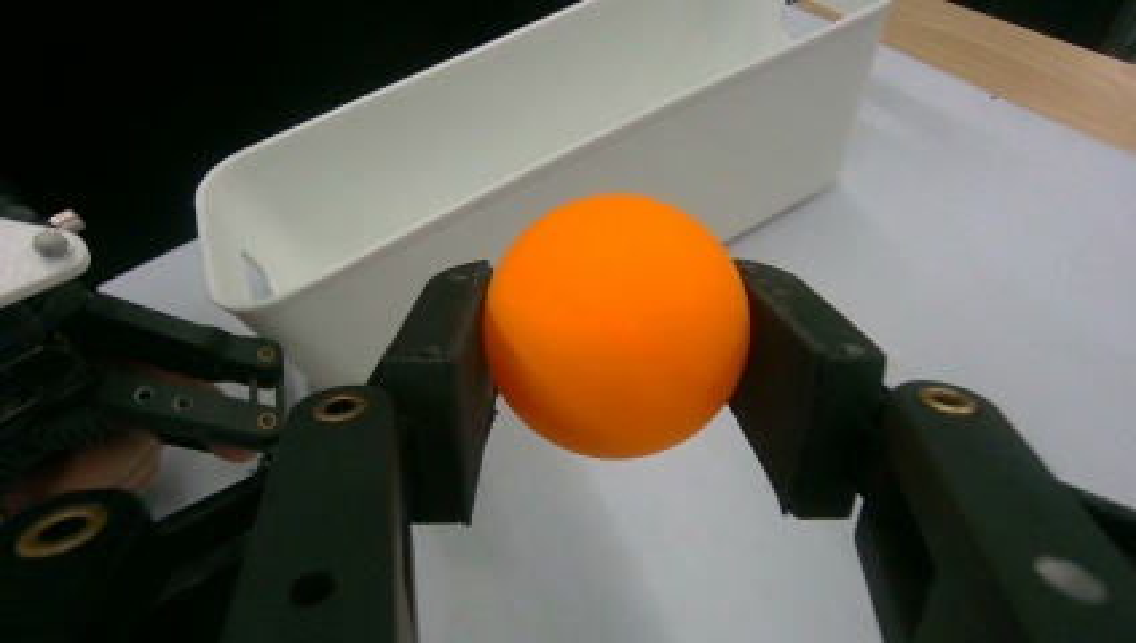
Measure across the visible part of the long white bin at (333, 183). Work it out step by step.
Real size ~ 26.3 cm
Opposite edges: (210, 293), (880, 34)
Size in the image = sqrt((880 - 210)**2 + (293 - 34)**2) = 718 px
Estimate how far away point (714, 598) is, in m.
0.190
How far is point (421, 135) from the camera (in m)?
0.268
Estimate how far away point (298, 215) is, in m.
0.265
